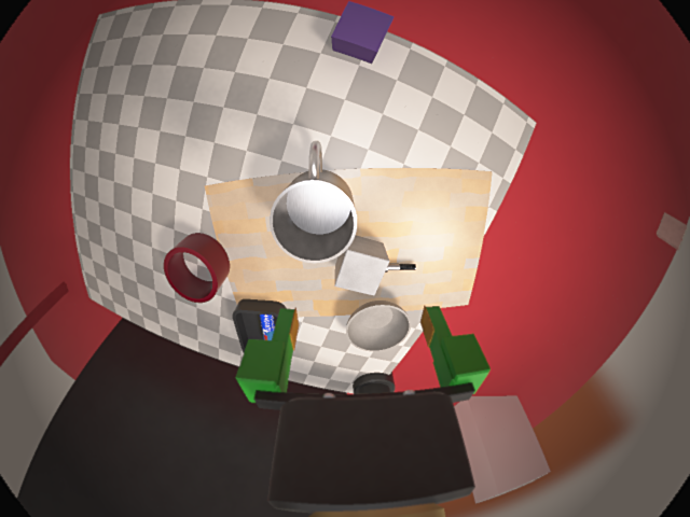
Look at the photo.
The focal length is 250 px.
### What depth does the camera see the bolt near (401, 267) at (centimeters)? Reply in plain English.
The camera is 34.5 cm from the bolt near (401, 267).

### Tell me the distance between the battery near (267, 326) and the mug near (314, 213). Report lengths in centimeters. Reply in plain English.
Best guess: 19.6 cm.

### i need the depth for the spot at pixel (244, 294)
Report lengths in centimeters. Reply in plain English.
It's 37.8 cm away.

